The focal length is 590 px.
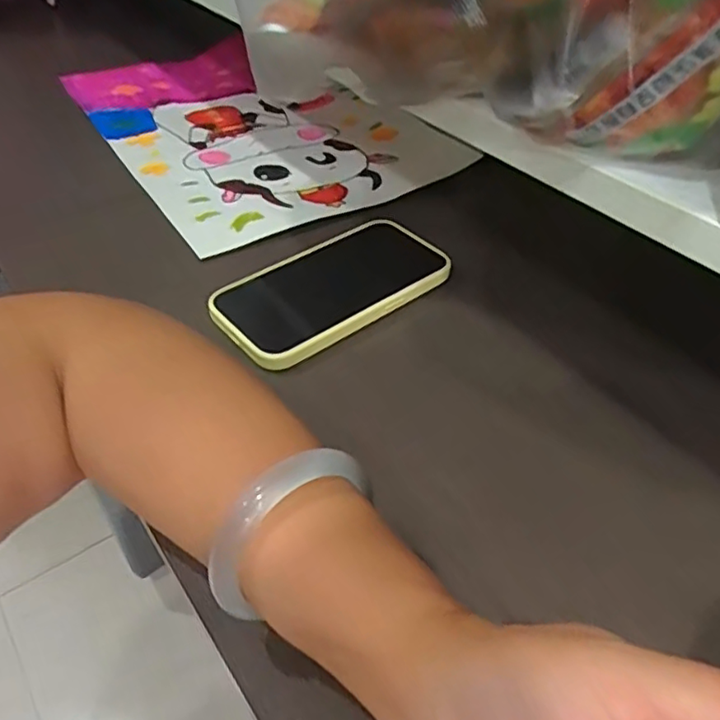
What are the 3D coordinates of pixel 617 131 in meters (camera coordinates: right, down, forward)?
(0.095, -0.084, 0.219)

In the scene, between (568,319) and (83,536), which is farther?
(83,536)

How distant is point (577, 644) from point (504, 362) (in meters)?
0.210

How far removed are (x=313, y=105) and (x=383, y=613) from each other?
0.541 meters

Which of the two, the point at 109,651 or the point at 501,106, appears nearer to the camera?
the point at 501,106

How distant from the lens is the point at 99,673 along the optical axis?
1028 millimetres

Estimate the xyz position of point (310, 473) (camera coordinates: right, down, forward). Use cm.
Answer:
(-1.7, 4.0, 21.0)

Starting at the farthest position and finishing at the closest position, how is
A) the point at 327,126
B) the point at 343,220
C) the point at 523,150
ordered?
1. the point at 327,126
2. the point at 343,220
3. the point at 523,150

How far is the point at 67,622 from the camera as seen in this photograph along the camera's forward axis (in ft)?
3.447

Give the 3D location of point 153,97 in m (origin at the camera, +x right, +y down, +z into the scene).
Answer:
(-0.220, -0.280, 0.632)

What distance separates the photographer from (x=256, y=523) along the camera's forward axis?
0.661 feet

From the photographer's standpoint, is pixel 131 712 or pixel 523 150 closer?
pixel 523 150

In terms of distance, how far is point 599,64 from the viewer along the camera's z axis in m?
0.210

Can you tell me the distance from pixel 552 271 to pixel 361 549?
27.0cm

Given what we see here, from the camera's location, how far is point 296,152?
0.526 meters

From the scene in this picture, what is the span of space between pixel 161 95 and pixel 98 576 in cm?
86.3

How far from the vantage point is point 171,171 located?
1.632 ft

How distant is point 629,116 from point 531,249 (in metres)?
0.205

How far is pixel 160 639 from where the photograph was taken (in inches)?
41.25

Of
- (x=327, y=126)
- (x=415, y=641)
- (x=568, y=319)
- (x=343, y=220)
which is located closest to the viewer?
(x=415, y=641)

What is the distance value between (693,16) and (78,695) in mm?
1220

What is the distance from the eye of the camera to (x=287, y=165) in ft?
1.681

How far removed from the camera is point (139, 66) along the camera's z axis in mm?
648
